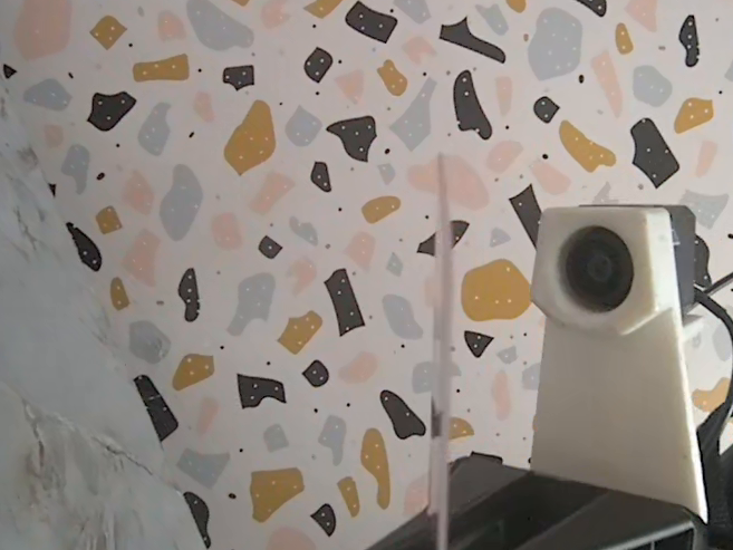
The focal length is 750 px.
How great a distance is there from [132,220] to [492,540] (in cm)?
54.3

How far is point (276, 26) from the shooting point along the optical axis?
654 millimetres

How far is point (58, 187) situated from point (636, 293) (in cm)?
58.2

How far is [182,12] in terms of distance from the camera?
0.659 m

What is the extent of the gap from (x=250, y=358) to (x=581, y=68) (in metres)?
0.368

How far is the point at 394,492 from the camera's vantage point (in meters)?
0.660

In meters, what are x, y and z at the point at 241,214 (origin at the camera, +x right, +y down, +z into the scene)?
(-0.104, -0.049, 0.662)

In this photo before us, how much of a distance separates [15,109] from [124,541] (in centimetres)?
31.7

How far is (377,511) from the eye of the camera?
0.661m

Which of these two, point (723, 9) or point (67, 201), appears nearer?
point (723, 9)

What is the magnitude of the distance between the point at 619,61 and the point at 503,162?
0.415ft

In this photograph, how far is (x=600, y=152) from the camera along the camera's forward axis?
0.629 m

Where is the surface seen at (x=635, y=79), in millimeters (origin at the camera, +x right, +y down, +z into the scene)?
(231, -156, 617)

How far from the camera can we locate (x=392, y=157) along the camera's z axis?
0.652m

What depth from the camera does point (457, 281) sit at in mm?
651

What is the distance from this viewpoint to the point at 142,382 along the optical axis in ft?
2.181

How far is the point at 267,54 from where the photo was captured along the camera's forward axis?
0.656m

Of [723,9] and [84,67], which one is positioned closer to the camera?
[723,9]

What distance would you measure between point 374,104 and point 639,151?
9.12 inches

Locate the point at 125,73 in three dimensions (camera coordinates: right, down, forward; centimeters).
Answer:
(-20.2, -16.3, 66.2)
